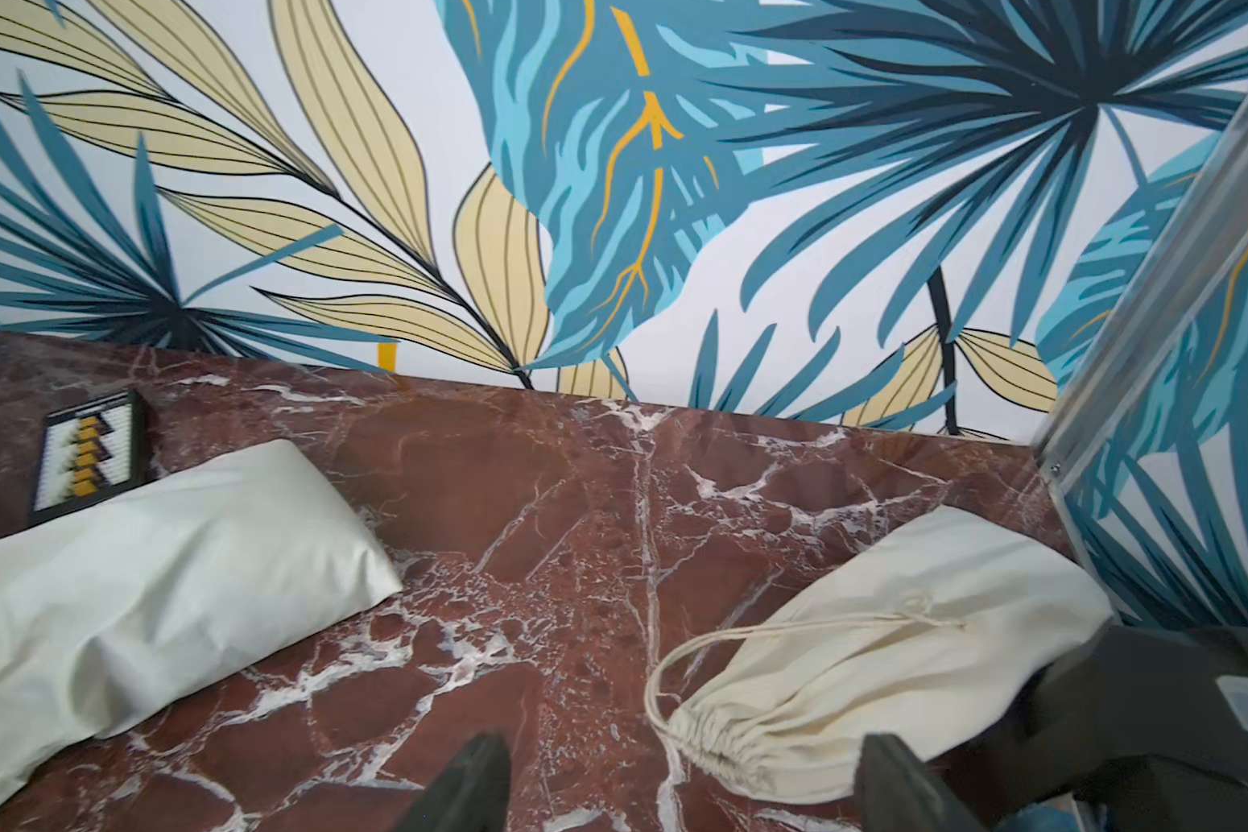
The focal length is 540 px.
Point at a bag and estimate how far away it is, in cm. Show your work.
Pixel: (911, 646)
Edges: (831, 572), (931, 757)
Size in pixels = √((931 − 831)² + (757 − 572)²) = 210 px
Real size ≈ 10.6 cm
Depth = focal length × real size ÷ size in pixels = 540 × 10.6 ÷ 210 = 27.3 cm
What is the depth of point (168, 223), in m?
0.492
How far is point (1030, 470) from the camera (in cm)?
50.7
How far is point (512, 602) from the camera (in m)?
0.402
